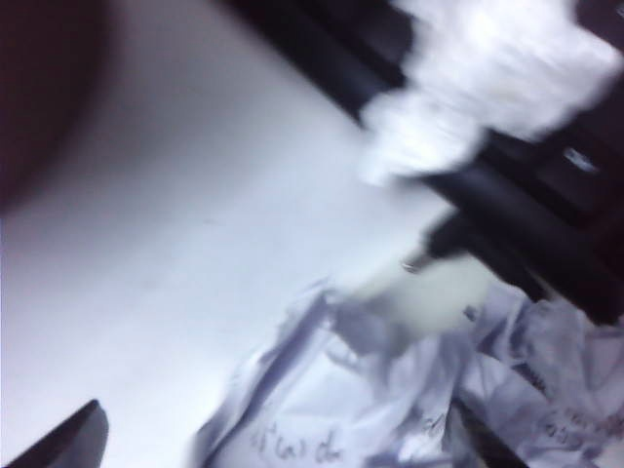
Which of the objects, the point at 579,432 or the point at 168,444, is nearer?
the point at 579,432

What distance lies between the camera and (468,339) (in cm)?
13.6

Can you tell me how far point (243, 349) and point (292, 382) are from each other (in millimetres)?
24

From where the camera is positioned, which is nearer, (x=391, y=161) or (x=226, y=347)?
(x=391, y=161)

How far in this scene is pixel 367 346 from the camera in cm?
14.2

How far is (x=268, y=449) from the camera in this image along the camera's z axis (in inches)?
5.69

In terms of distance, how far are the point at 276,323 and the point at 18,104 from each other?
12.8 centimetres

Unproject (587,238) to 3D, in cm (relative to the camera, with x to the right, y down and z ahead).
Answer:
(7.7, 0.2, 12.7)

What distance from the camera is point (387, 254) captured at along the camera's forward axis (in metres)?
0.155

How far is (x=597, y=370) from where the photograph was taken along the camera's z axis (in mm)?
128

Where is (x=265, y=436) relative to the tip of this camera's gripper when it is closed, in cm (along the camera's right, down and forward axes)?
(-0.8, 2.9, 4.9)

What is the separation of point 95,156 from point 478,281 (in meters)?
0.154

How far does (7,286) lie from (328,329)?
131mm

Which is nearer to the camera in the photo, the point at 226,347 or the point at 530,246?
the point at 530,246

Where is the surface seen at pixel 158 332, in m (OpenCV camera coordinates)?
(-0.058, 0.037, 0.163)

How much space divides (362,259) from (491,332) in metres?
0.048

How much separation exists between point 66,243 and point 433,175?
0.466 ft

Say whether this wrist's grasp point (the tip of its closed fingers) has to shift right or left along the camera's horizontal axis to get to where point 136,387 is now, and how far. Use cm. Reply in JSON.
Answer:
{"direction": "left", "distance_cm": 5.6}

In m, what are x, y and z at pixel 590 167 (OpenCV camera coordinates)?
(0.078, -0.019, 0.127)

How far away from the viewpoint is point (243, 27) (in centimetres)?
18.0

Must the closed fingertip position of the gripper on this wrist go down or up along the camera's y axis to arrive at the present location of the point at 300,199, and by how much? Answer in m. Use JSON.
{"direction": "up", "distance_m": 0.049}

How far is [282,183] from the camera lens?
16.6 cm

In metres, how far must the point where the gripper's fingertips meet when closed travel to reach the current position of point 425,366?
0.056

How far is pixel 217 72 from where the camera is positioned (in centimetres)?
17.8

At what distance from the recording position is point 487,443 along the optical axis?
84mm
